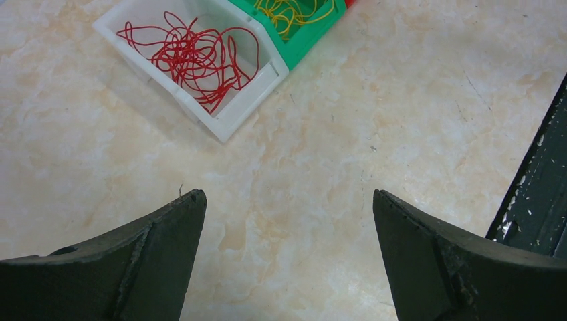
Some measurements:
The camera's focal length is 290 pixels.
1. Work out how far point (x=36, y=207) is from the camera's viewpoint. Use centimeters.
~33.1cm
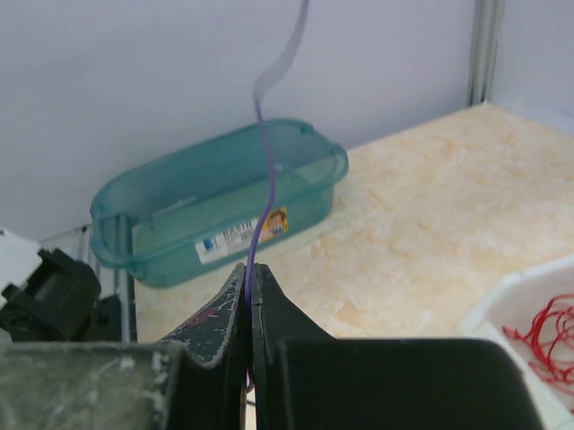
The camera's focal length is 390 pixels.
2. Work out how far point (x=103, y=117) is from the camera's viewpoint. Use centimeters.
~58.6cm
